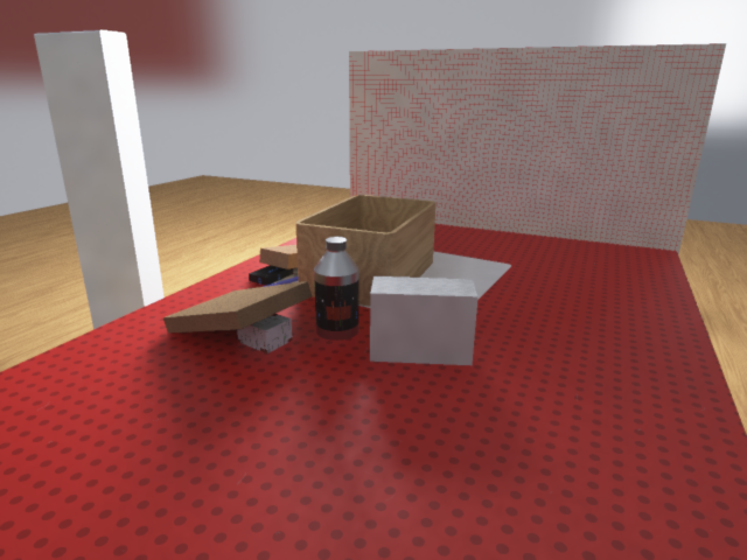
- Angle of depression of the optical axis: 20°
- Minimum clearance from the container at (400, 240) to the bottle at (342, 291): 74 millimeters
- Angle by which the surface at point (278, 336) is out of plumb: 0°
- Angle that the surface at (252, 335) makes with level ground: 90°
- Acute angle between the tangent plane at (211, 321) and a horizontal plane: 90°
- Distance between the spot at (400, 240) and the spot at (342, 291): 184 millimeters
